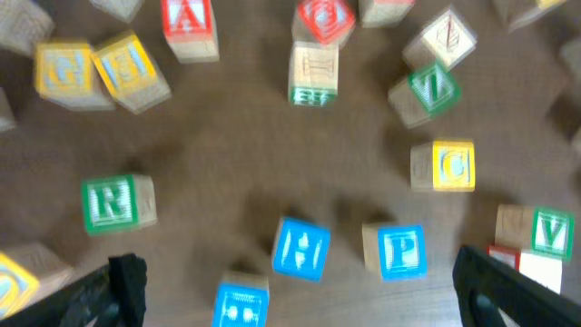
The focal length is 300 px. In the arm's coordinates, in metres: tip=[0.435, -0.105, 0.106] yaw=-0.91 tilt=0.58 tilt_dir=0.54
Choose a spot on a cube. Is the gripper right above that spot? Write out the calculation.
Cube: pixel (118, 196)
Going straight down, the gripper lands at: (277, 235)
Error right in the image ≈ -0.095 m
Error up in the image ≈ 0.023 m
Image right, in the arm's axes = (cos(yaw), sin(yaw)) = (cos(-0.91), sin(-0.91)) = (0.614, -0.790)
Image up, in the arm's axes = (-sin(yaw), cos(yaw)) = (0.790, 0.614)
Move = error right × image right + error up × image up = -0.095 × (0.614, -0.790) + 0.023 × (0.790, 0.614) = (-0.040, 0.089) m
New position = tip + move = (0.435, -0.105) + (-0.040, 0.089) = (0.395, -0.016) m
Length of the move = √((-0.040)² + 0.089²) = 0.098 m
Lined up (within 0.02 m)? 0.098 ≥ 0.02, so no
